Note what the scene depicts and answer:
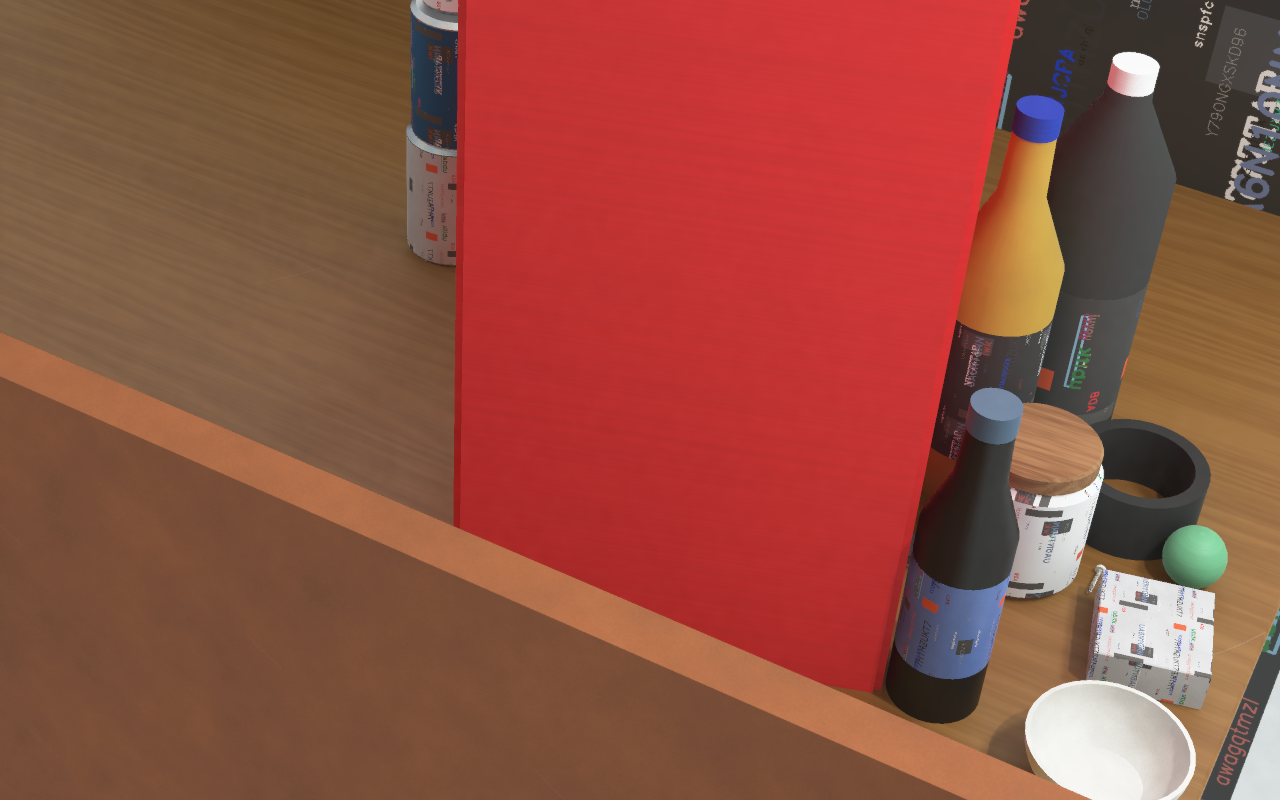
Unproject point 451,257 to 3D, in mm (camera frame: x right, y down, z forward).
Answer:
(-150, -114, 1577)

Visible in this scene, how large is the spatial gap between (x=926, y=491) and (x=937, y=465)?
0.03m

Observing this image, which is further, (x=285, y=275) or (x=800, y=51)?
(x=285, y=275)

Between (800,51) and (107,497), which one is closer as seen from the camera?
(107,497)

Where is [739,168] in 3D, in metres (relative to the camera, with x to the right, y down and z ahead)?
(0.052, -0.121, 1.034)

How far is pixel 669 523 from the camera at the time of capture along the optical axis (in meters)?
1.19

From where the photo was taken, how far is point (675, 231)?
106.4cm

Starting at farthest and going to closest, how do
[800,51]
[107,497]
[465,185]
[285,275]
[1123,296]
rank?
1. [285,275]
2. [1123,296]
3. [465,185]
4. [800,51]
5. [107,497]

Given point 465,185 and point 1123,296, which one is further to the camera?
point 1123,296

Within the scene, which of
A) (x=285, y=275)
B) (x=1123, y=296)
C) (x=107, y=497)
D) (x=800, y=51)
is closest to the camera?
(x=107, y=497)

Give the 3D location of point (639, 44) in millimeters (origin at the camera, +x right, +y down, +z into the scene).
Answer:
(0, -180, 1000)

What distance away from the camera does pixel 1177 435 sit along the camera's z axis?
139.9 cm

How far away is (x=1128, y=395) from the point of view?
4.963 feet

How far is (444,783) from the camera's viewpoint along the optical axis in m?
0.72

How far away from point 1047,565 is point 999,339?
152 millimetres

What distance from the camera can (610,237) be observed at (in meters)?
1.07

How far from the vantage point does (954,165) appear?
101.1cm

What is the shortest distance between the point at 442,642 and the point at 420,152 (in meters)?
0.90

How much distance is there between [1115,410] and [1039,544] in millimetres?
246

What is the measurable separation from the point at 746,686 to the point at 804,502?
55.0 centimetres

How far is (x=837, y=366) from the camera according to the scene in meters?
1.10

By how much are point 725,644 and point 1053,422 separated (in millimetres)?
720

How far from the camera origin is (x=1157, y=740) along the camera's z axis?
1.21 metres
